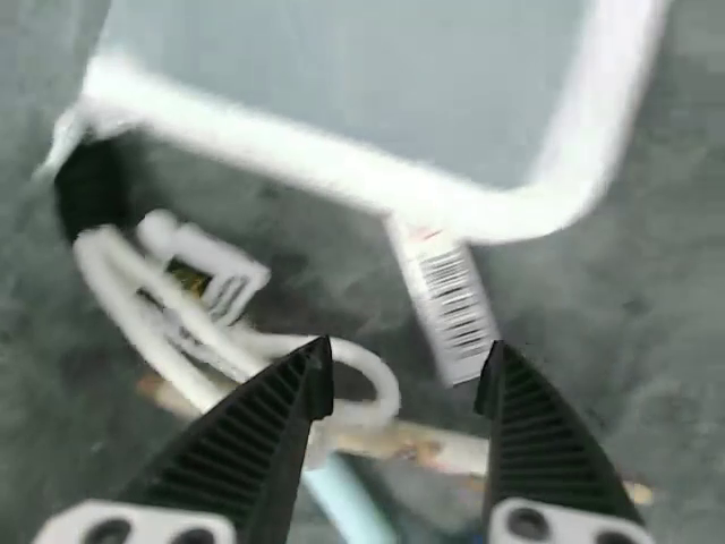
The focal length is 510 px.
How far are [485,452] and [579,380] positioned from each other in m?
0.035

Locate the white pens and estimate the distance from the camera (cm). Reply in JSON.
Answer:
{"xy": [171, 307], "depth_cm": 14.8}

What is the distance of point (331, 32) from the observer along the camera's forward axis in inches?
5.91

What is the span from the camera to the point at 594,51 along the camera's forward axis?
5.86 inches

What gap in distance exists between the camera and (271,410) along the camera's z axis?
10.2cm

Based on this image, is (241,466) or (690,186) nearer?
(241,466)

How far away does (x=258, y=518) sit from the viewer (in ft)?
0.260

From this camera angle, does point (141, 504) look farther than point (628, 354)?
No

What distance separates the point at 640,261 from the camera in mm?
150

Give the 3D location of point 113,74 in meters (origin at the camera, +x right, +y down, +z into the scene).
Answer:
(-0.077, -0.059, 0.151)

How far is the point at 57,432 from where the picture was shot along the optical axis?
15.6 centimetres

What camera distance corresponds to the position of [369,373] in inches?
5.83

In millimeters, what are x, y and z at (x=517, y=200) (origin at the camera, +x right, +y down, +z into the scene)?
(42, -21, 149)

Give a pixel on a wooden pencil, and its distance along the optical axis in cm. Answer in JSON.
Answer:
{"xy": [453, 448], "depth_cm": 14.9}

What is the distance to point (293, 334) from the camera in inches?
5.98

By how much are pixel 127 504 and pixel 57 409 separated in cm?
10.1

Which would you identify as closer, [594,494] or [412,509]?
[594,494]

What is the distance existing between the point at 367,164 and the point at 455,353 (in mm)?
59

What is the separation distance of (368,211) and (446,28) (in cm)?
5.8
